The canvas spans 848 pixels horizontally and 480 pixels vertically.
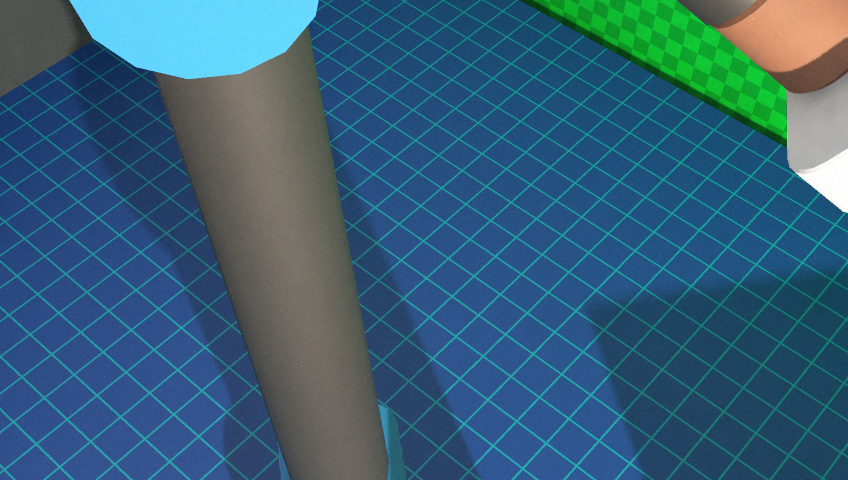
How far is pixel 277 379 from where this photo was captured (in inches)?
16.56

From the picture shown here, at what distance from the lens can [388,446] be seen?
53.2 centimetres

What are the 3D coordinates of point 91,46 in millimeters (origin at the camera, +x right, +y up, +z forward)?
(-262, 152, 896)

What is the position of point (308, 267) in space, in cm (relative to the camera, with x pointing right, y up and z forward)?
(-3.8, -0.9, 37.0)

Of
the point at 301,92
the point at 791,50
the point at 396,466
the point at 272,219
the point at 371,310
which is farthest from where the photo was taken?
the point at 371,310

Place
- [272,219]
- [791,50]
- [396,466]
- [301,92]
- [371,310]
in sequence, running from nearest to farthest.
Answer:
1. [301,92]
2. [272,219]
3. [791,50]
4. [396,466]
5. [371,310]

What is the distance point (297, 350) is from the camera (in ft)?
1.321

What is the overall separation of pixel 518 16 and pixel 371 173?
0.209 metres

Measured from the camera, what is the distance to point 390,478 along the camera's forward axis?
0.519 meters

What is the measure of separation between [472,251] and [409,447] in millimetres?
155

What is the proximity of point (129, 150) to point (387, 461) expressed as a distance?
401 millimetres

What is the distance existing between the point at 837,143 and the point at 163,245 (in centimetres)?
49.9

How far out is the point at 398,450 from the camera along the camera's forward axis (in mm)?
539

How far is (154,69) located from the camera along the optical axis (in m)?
0.282

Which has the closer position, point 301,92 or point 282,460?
point 301,92

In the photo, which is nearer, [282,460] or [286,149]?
[286,149]

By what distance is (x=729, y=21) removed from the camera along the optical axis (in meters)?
0.400

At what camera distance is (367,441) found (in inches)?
18.63

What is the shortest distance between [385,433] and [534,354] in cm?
20.4

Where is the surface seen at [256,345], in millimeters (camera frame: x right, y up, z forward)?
(-60, -38, 408)

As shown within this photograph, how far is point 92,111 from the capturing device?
33.48 inches

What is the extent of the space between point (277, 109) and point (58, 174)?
0.541 meters

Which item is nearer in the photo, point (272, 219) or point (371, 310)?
point (272, 219)
